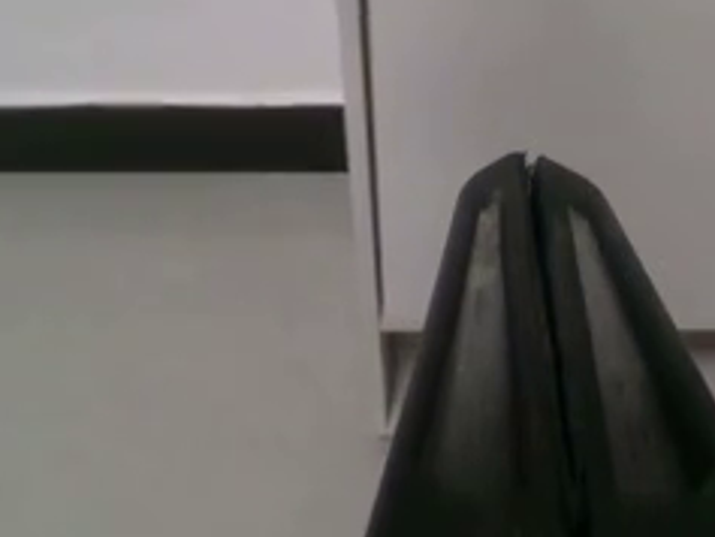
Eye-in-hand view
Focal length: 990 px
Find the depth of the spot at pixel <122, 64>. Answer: 25.8 inches
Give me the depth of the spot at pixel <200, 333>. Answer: 25.4 inches
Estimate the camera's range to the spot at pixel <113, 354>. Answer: 25.2 inches
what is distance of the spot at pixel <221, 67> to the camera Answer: 25.8 inches
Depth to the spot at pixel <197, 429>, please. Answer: 23.9 inches
